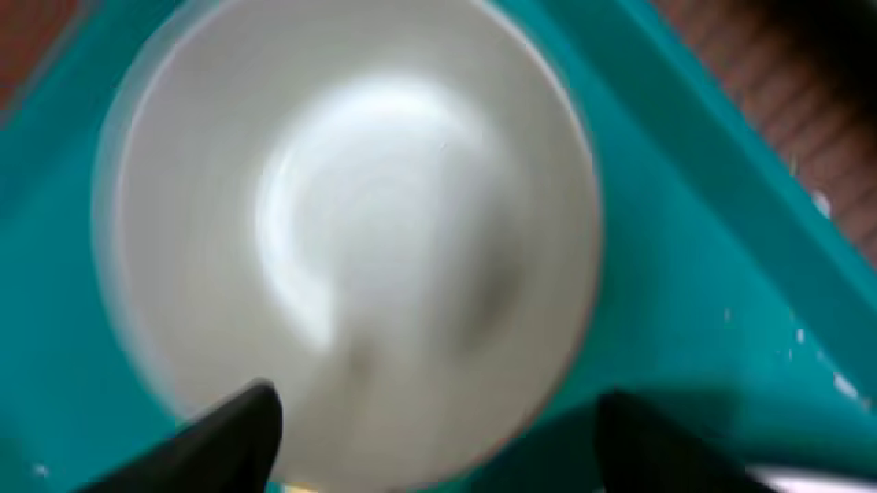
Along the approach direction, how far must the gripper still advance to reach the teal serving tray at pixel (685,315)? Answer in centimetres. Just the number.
4.0
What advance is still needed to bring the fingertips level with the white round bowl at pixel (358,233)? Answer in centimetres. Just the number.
6.6
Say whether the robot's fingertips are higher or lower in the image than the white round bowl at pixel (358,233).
lower
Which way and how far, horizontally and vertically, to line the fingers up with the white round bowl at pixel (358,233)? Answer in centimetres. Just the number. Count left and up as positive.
+2.6, +1.1
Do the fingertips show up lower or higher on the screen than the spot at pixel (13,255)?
lower
